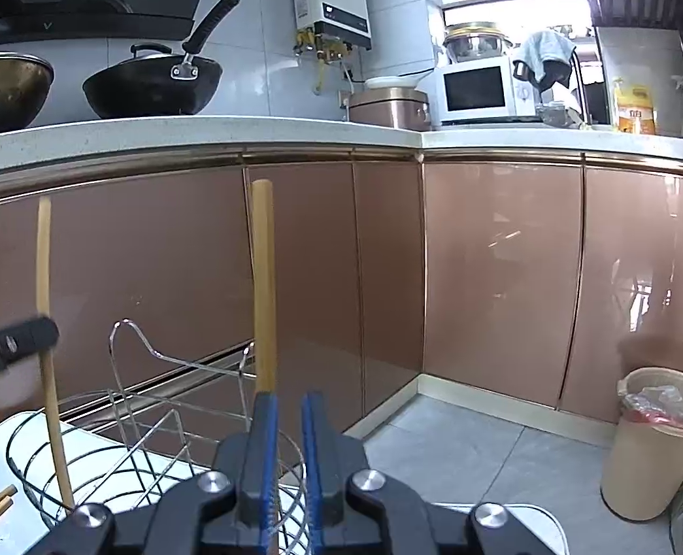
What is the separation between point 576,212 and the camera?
0.81m

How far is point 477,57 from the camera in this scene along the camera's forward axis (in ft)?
4.42

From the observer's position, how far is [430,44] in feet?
4.71

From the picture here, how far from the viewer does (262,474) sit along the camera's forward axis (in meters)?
0.08

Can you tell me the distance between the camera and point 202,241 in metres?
0.57

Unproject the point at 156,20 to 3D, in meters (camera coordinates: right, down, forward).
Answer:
(-0.491, -0.739, 0.874)

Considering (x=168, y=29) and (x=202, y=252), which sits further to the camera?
(x=168, y=29)

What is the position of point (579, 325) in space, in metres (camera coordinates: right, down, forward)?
(0.594, 0.110, 0.864)

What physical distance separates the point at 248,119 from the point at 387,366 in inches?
28.22

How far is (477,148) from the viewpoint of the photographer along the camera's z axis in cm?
93.4

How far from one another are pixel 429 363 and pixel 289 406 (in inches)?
22.42

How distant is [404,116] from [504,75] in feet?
1.38

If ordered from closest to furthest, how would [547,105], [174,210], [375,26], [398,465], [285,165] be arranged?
[174,210], [285,165], [398,465], [547,105], [375,26]

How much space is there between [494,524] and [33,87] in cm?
78.9

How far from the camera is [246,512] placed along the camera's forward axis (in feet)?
0.23

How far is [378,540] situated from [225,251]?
584 mm

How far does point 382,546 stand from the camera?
63 mm

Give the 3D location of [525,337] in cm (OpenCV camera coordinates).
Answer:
(48.9, 15.1, 97.1)

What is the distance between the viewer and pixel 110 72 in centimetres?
61.6

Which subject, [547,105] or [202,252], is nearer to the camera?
[202,252]

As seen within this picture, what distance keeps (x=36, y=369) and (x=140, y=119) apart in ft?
1.18

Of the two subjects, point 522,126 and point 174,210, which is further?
point 522,126

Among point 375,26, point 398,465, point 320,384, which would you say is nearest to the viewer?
point 320,384
